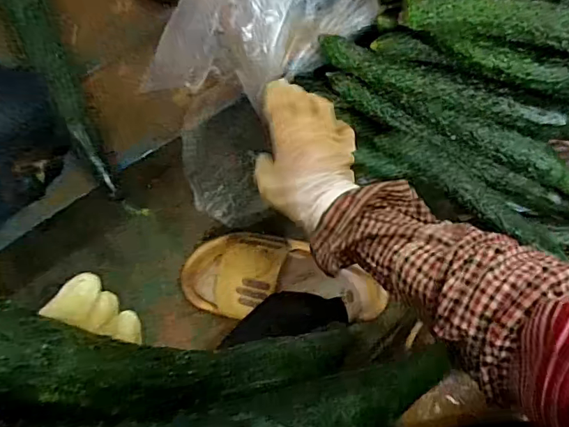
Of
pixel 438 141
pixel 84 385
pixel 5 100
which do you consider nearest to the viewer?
pixel 84 385

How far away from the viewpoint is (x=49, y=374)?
20.5 centimetres

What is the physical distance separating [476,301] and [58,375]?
0.693 feet

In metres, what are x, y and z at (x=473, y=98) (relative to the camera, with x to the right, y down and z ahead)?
(0.184, -0.111, 0.430)

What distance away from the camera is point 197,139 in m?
0.479

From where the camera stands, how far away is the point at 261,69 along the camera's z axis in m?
0.433

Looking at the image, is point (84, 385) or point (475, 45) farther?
point (475, 45)

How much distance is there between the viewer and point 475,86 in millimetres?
433

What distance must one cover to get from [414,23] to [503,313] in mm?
230

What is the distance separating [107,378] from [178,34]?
0.905ft

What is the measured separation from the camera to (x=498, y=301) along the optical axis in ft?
0.862

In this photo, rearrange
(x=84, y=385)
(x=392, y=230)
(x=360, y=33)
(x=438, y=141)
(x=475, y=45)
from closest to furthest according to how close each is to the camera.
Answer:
(x=84, y=385) → (x=392, y=230) → (x=475, y=45) → (x=360, y=33) → (x=438, y=141)

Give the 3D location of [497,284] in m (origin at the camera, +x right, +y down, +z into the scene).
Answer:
(0.128, 0.042, 0.265)

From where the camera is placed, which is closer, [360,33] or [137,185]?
[360,33]

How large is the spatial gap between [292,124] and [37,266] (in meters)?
0.364

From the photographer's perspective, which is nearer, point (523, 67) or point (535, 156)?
point (523, 67)

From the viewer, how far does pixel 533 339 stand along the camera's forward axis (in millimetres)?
248

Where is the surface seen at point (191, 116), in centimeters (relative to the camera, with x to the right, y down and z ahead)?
(-8.0, -9.0, 45.9)

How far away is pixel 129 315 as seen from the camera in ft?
0.829

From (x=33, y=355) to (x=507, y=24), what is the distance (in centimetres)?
37.3

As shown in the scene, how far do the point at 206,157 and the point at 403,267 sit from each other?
10.09 inches

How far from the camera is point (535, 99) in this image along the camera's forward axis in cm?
43.7

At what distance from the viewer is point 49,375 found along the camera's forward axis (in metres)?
0.205
